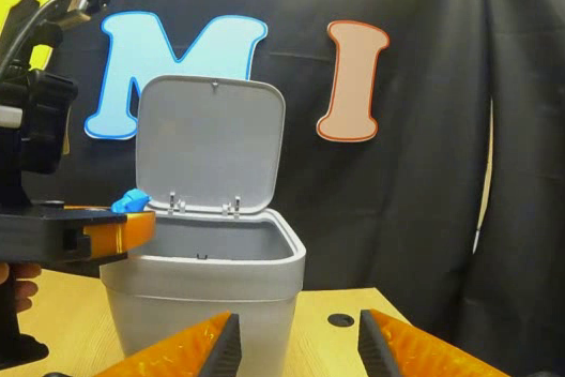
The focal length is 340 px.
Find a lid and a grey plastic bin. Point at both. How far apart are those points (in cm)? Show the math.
Lid: at (212, 119), depth ~ 42.6 cm
Grey plastic bin: at (207, 196), depth ~ 45.5 cm
Difference across the image ~ 11.6 cm
Depth difference = 45.5 - 42.6 = 2.9 cm
Straight-line distance = sqrt(difference across the image**2 + depth difference**2) = sqrt(11.6**2 + 2.9**2) = 12.0 cm
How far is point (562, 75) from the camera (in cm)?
54.1
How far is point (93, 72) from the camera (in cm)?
57.2
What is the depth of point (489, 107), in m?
0.73
